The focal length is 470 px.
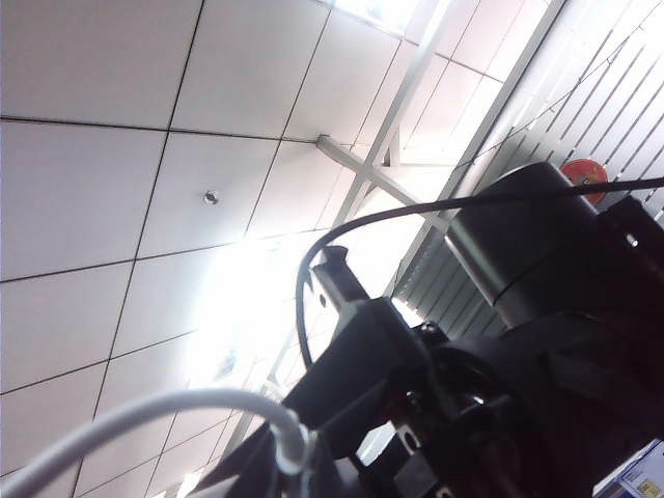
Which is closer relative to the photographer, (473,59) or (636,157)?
(636,157)

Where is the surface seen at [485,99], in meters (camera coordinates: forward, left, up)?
(3.028, -0.922, 0.970)

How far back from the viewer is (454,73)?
258.9cm

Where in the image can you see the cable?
[156,409]

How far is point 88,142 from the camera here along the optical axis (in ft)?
4.67

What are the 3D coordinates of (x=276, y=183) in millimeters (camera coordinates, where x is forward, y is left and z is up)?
(2156, 296, 309)

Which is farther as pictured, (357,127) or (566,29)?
(357,127)

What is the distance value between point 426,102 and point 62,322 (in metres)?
2.01

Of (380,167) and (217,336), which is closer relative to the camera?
(380,167)

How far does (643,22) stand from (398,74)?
107.8 centimetres

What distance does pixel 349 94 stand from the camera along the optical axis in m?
2.14

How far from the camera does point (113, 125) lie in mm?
1442

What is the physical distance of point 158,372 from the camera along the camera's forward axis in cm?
239.4

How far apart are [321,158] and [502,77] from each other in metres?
1.49

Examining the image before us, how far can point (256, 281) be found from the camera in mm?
2540

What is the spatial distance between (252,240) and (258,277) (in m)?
0.32

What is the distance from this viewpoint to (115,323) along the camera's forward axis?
196.8 centimetres

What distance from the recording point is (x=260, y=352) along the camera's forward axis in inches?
121.31
